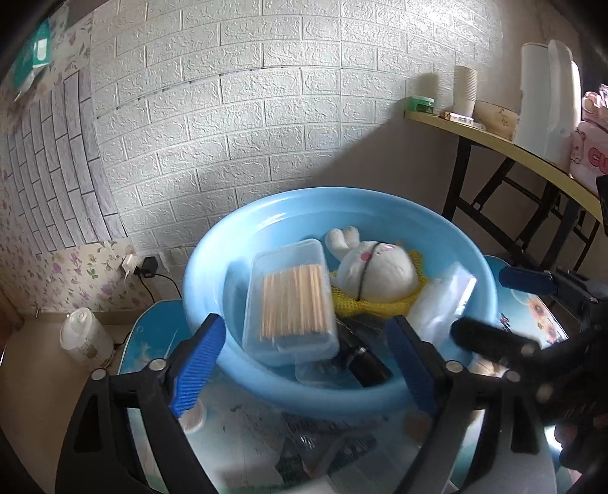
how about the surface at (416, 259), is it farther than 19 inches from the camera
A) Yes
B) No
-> B) No
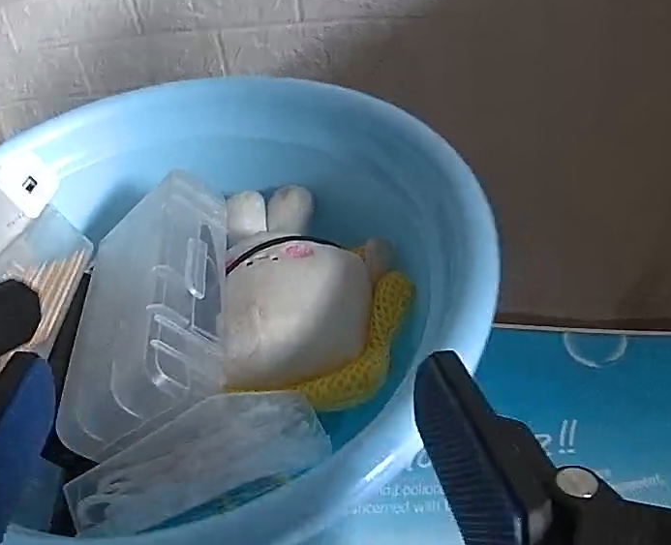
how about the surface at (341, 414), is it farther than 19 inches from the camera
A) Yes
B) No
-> B) No
